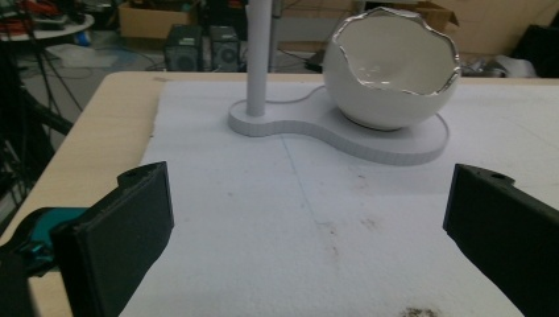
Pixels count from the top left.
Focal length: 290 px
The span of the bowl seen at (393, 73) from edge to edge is 13.1 centimeters.
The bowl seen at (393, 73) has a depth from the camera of 34.7 centimeters.
